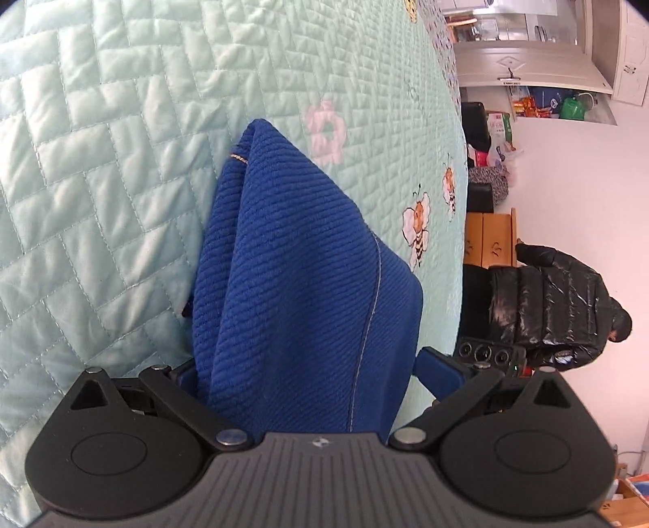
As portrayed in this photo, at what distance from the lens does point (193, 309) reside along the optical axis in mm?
107

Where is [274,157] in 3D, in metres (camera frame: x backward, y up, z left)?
(-0.117, 0.048, 0.019)

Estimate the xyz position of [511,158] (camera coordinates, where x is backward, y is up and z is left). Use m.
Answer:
(-1.820, 0.883, -1.453)

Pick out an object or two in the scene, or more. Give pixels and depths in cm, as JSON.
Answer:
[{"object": "shiny black puffer jacket", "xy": [556, 308], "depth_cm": 87.7}, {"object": "blue garment", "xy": [300, 284], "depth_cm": 12.6}, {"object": "pink flower", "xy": [326, 132], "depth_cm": 19.1}, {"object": "mint-green quilted bedspread", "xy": [101, 182], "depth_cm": 7.7}]

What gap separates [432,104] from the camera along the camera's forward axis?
20.06 inches

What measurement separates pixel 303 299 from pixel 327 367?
0.04m

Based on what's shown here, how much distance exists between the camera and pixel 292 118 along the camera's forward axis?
0.16 meters

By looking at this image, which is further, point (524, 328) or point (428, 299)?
point (524, 328)

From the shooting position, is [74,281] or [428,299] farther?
[428,299]

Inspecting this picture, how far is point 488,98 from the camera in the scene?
1.95 meters

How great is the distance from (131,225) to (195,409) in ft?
0.21

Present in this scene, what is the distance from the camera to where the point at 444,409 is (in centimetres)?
6.8

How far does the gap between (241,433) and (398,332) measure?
0.512 feet

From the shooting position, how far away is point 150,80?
0.276 ft

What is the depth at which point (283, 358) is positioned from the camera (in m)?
0.12

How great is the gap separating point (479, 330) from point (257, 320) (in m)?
1.25

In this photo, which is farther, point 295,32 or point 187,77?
point 295,32

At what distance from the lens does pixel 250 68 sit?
4.97 inches
